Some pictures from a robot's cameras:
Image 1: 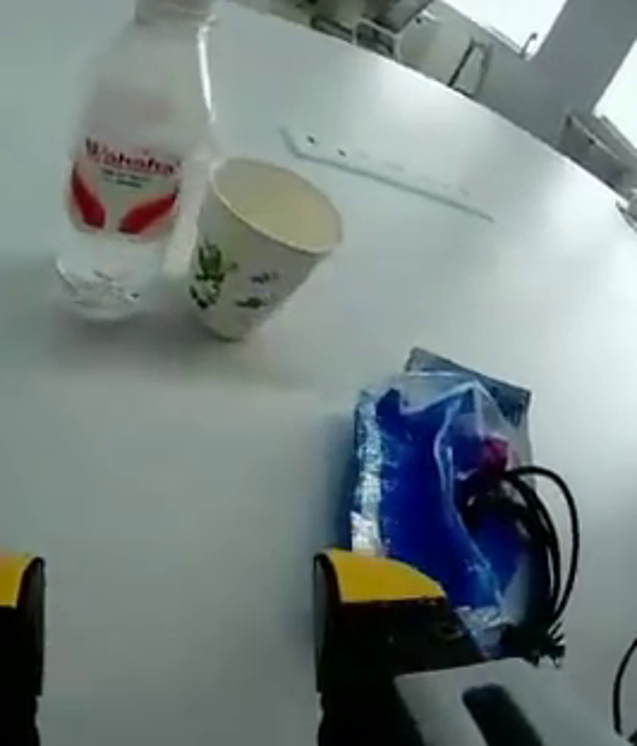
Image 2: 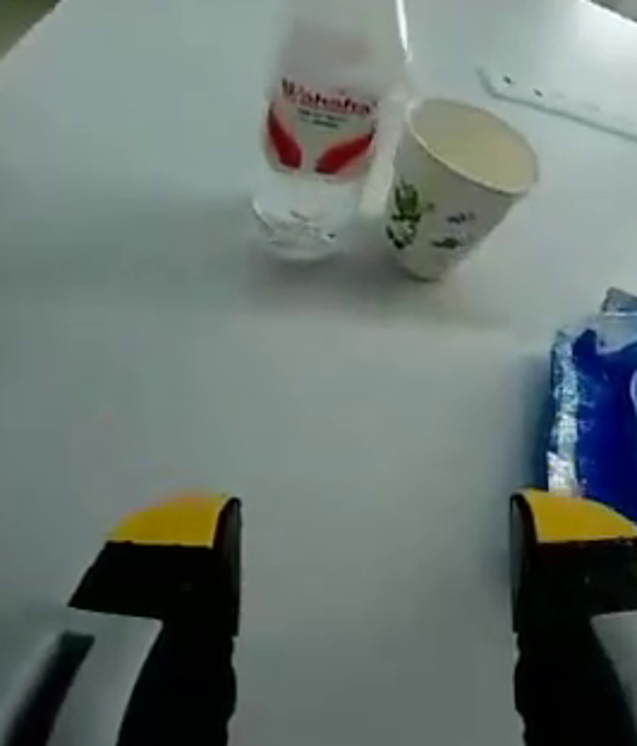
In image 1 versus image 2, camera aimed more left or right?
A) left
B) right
B
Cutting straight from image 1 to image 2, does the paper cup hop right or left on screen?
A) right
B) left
A
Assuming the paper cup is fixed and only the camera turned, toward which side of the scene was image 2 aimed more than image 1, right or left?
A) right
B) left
B
